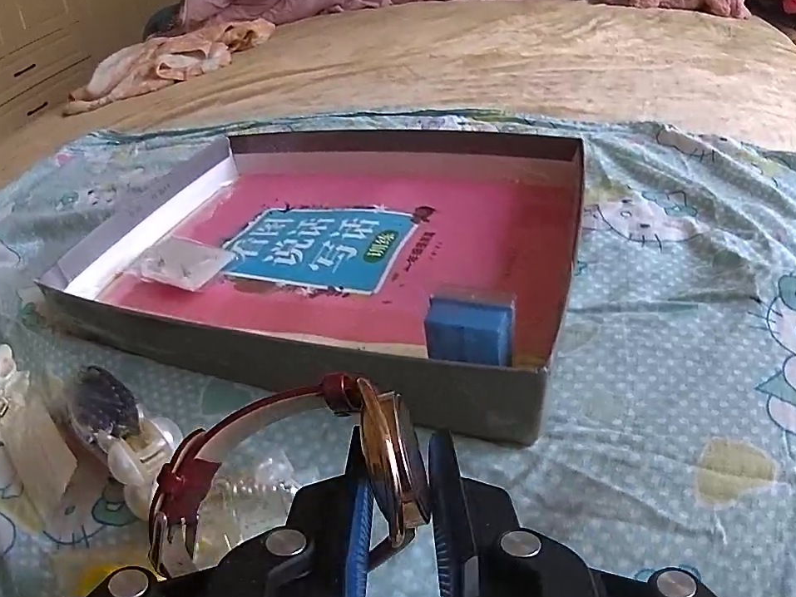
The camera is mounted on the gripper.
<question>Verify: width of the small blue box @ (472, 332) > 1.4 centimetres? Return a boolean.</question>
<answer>True</answer>
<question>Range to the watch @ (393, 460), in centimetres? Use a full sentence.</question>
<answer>The depth of the watch @ (393, 460) is 9.4 centimetres.</answer>
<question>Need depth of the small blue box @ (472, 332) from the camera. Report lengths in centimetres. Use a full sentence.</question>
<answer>Along the camera's viewing axis, the small blue box @ (472, 332) is 17.8 centimetres out.</answer>
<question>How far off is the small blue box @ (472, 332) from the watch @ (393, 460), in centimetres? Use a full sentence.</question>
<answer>The watch @ (393, 460) and the small blue box @ (472, 332) are 9.1 centimetres apart.</answer>
